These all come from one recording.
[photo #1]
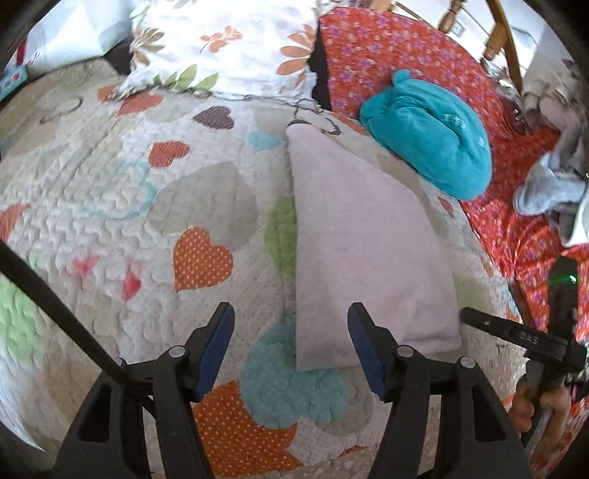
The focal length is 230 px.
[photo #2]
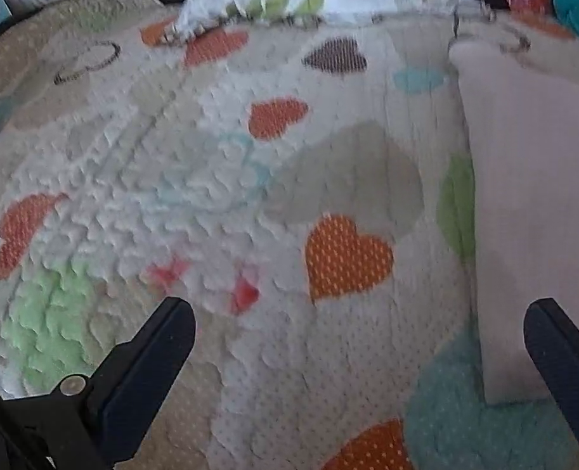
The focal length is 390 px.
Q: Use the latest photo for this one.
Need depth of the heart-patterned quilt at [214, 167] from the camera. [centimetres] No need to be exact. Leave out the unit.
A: 31
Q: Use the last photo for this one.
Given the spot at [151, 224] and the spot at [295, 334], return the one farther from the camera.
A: spot at [151, 224]
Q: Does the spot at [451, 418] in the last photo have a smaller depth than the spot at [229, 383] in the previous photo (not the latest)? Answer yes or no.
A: no
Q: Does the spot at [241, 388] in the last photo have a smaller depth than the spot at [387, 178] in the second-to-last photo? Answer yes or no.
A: yes
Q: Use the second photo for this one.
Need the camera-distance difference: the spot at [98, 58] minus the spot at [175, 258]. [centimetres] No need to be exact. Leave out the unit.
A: 22
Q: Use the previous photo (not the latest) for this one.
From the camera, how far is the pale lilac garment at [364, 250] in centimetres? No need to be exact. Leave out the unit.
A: 19
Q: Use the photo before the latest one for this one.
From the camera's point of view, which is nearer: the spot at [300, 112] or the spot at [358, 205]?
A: spot at [358, 205]
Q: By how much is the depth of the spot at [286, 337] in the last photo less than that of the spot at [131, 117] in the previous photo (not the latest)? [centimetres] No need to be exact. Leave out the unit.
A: 5
